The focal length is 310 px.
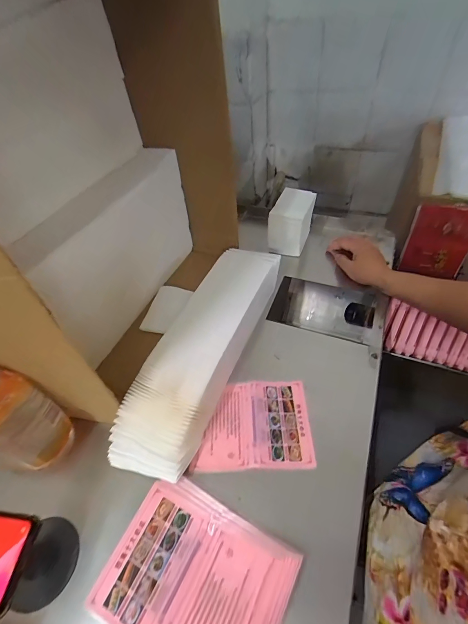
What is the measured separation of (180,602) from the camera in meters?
0.308

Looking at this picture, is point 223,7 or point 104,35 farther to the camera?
point 223,7

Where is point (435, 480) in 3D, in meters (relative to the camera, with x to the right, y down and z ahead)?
(0.236, 0.197, 0.365)

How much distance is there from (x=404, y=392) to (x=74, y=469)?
3.432 ft

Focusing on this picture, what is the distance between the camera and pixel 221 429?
43.2 centimetres

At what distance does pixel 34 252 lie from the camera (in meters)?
0.471

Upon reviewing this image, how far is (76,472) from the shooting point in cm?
46.3

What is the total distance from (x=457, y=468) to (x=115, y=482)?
46.6cm

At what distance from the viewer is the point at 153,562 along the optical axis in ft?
1.081

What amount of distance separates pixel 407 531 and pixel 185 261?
1.859 ft

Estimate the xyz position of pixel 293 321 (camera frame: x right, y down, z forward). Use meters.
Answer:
(0.142, 0.022, 0.748)

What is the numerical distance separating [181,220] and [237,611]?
593 millimetres

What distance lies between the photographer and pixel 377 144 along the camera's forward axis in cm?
93.3

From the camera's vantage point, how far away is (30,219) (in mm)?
527

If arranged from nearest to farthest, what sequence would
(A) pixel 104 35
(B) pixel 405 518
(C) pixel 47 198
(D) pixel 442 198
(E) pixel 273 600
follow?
(E) pixel 273 600
(B) pixel 405 518
(A) pixel 104 35
(C) pixel 47 198
(D) pixel 442 198

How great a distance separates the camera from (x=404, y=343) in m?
0.597

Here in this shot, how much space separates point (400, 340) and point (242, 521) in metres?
0.439

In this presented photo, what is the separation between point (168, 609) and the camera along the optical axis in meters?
0.305

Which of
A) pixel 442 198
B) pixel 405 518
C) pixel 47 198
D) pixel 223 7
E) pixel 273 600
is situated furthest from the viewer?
pixel 223 7

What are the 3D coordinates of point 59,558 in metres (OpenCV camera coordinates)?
(-0.198, 0.279, 0.354)

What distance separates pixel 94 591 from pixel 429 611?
0.307m

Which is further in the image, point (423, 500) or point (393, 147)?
point (393, 147)

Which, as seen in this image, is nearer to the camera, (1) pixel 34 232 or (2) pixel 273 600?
(2) pixel 273 600
